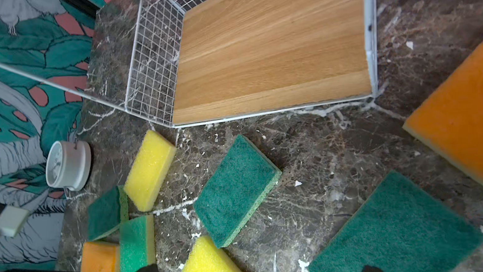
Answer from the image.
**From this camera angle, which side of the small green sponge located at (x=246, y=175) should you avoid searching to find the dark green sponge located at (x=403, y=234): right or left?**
Left.

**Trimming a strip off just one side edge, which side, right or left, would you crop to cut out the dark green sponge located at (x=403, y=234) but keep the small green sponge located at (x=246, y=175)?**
Right.

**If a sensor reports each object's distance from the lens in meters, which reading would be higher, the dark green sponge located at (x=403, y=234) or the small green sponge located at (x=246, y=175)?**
The small green sponge.

